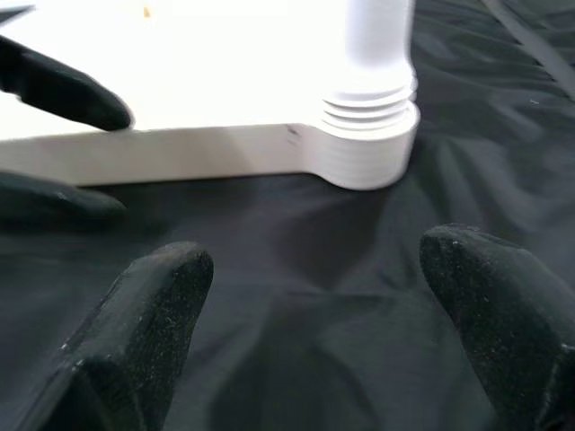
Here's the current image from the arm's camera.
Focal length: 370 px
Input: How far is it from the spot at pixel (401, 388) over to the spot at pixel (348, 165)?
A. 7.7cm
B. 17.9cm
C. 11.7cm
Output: C
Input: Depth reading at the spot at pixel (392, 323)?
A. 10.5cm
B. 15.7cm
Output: B
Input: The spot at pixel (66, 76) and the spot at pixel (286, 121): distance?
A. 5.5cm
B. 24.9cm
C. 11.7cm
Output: C
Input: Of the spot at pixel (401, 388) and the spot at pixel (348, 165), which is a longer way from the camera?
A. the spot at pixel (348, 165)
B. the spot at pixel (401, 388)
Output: A
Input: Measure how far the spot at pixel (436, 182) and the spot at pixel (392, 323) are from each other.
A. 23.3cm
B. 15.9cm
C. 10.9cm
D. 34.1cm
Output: C
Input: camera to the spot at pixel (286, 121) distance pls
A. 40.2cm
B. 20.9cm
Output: B
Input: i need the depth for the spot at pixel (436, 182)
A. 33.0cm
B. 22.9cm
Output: B
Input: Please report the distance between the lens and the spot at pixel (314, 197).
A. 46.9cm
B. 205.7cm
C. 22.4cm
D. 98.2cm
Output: C
